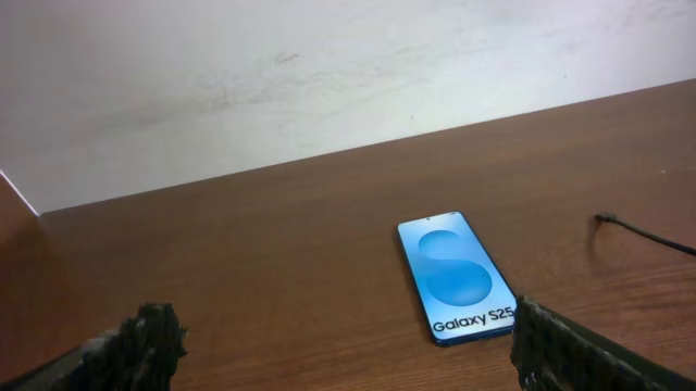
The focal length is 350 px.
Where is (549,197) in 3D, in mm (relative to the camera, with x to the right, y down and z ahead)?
(230, 1, 403)

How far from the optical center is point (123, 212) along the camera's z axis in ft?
1.944

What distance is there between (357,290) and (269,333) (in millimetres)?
89

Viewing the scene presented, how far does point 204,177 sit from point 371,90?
335 millimetres

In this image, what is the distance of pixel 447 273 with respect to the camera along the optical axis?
0.324 metres

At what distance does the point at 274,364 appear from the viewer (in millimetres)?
285

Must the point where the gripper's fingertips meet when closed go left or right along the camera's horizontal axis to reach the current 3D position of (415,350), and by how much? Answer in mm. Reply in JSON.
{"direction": "right", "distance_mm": 53}

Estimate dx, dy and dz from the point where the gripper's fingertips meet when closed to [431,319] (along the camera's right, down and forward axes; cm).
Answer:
(6.7, 6.6, 19.0)

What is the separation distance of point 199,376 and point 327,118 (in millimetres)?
431

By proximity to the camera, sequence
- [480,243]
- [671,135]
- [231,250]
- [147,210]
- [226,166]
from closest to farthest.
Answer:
[480,243], [231,250], [671,135], [147,210], [226,166]

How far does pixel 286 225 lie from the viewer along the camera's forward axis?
46.1 centimetres

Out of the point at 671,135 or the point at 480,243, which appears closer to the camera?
the point at 480,243

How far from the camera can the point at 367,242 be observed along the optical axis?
0.397 metres

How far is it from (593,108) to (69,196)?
93.6 cm

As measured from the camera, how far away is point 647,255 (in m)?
0.305

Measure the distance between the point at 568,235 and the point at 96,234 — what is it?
639 mm

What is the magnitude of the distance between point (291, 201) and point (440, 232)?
0.228 meters

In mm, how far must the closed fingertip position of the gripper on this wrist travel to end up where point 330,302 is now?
245

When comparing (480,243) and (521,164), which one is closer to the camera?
(480,243)

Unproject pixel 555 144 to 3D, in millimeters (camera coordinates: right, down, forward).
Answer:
(297, -74, 506)

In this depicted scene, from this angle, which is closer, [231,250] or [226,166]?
[231,250]

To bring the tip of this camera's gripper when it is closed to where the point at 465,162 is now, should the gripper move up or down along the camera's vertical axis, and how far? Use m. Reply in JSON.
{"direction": "up", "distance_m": 0.083}

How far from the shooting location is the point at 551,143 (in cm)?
50.7

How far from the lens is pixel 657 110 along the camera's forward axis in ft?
1.760

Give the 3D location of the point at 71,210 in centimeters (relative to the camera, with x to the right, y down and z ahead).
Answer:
(-50.9, 2.5, 64.0)

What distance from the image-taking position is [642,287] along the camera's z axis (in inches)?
10.99

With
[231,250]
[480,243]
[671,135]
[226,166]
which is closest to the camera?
[480,243]
